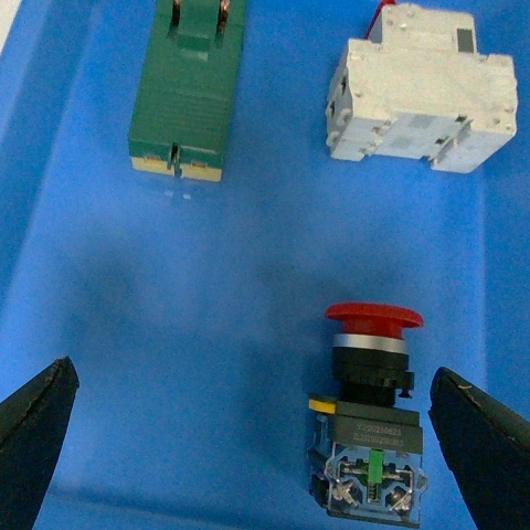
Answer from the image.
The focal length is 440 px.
(1) Is the robot's tool lined up with the green-and-beige block located at column 186, row 89, allowing 0.03m of error?
Solution: no
(2) How much space is there between your fingertips and the button? Roughly is fine.
Solution: about 0.08m
(3) For the blue tray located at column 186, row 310, what's the left/right correction for the gripper? Roughly is fine.
Solution: left by 0.02m
(4) Shift the hand to face the white block located at column 422, row 105: how much over and up or down? Roughly is fine.
Solution: right by 0.08m / up by 0.04m
